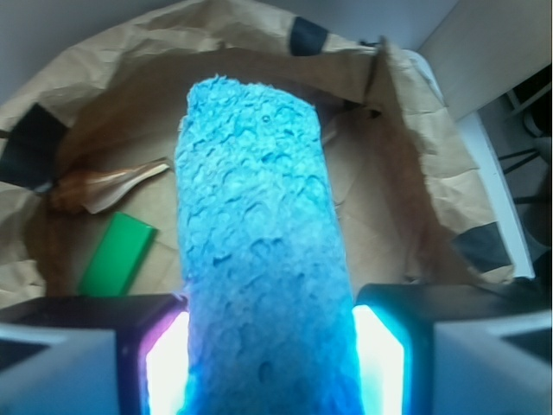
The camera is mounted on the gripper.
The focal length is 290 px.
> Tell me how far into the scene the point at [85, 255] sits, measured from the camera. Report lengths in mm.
about 201 millimeters
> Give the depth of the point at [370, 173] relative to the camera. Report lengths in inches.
about 8.8 inches
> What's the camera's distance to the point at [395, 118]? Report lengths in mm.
about 137 millimeters
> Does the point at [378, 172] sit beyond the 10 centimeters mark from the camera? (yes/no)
yes
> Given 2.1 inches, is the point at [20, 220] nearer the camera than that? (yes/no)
no
